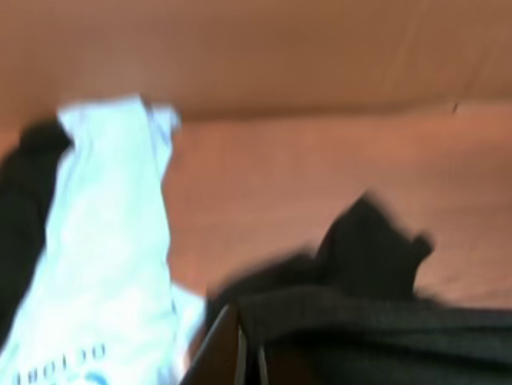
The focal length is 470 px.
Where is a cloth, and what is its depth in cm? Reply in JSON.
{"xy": [87, 365], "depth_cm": 49.5}
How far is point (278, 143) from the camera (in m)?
0.673
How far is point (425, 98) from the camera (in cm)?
70.9
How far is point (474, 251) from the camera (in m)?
0.596
